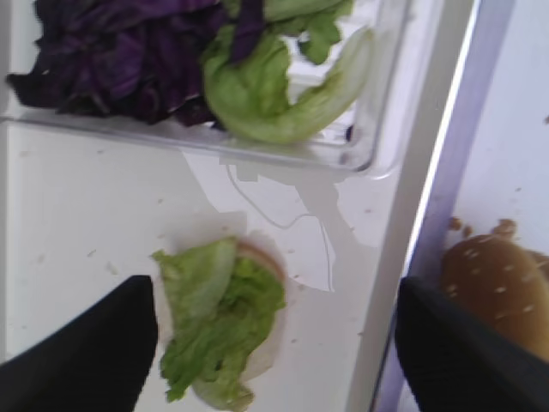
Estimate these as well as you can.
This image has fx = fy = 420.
The crumb at (455,225) appears at a camera distance of 25.3 centimeters.
The lateral offset of the crumb at (455,225) from the gripper fingertips is 10.8 centimeters to the right.
The gripper-frame move from the fingertips to the lettuce at (246,94) is 1.5 centimeters to the left, 4.0 centimeters up and 13.1 centimeters forward.
